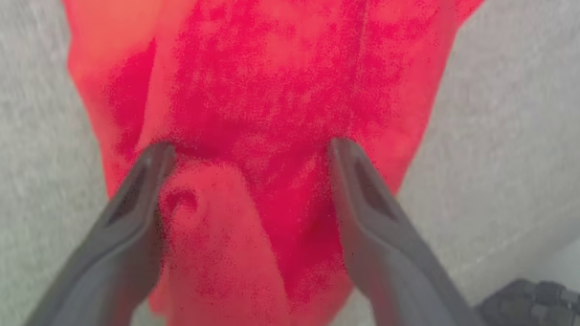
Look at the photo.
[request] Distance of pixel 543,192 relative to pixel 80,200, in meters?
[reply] About 0.164 meters apart.
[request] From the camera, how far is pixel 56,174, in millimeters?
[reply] It's roughly 123 millimeters from the lens.
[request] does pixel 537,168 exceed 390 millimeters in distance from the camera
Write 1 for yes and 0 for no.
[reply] 0
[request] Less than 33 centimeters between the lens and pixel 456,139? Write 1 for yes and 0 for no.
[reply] 1
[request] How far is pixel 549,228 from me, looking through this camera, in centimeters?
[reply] I'd say 18.5 centimeters.
